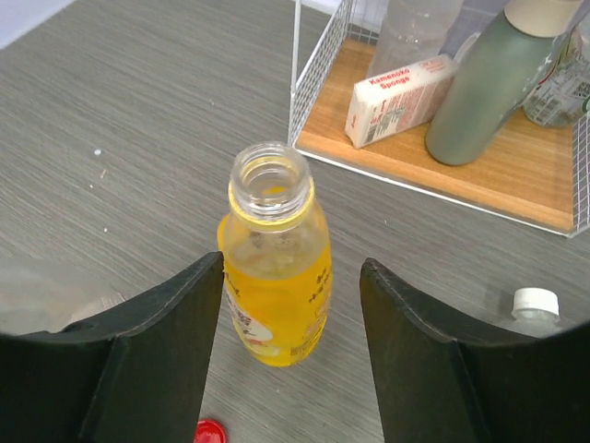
Prompt: lateral delta fingertips to the rack at pixel <515, 189>
I need it in centimetres. Just the number. Use signs: + is right.
Response: 23

Prompt: How much approach distance remains between the fingertips and the rack at pixel <515, 189>? I need it in centimetres. Just the number.
Response: 18

Prompt: How far do the arm's fingertips sit from the juice bottle at pixel <276, 278>? I need it in centimetres. Just the number.
Response: 1

